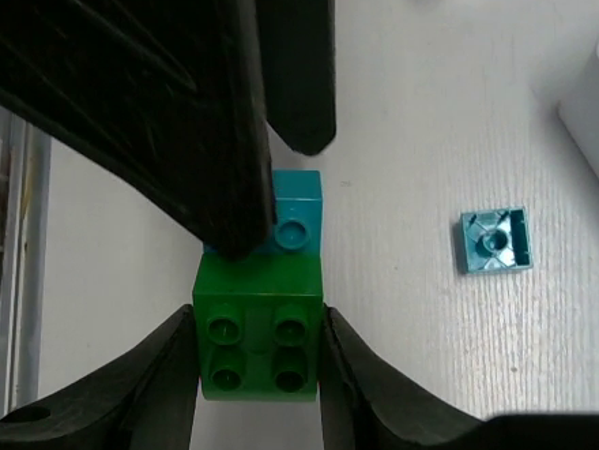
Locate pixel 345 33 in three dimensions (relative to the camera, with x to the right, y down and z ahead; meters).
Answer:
(0.028, -0.118, 0.338)

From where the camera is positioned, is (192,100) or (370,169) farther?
(370,169)

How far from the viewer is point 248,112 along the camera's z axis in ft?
0.323

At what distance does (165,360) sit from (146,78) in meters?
0.053

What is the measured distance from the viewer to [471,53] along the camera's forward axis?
320mm

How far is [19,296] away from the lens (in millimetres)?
352

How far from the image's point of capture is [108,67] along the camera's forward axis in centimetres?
9.7

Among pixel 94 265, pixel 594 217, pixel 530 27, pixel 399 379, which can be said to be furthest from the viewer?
pixel 94 265

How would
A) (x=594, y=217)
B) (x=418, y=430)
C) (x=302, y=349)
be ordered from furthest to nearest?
(x=594, y=217) > (x=302, y=349) > (x=418, y=430)

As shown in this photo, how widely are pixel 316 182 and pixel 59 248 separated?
26.4 centimetres

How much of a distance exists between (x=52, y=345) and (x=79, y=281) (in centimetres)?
4.6

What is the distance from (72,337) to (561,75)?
0.335 m

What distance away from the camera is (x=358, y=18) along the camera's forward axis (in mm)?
338

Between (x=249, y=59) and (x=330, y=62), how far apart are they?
7.2 centimetres

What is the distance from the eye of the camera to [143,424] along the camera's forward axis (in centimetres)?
8.2

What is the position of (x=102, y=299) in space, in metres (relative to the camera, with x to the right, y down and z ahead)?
(-0.127, 0.048, 0.339)

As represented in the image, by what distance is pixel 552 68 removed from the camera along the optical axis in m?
0.309

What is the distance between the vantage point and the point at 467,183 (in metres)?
0.306

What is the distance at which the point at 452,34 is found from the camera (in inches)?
12.76

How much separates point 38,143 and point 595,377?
0.374 meters

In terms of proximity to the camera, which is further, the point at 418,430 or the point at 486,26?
the point at 486,26

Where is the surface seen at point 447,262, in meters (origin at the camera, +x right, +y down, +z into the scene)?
(0.083, 0.021, 0.301)

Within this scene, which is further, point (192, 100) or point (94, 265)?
point (94, 265)
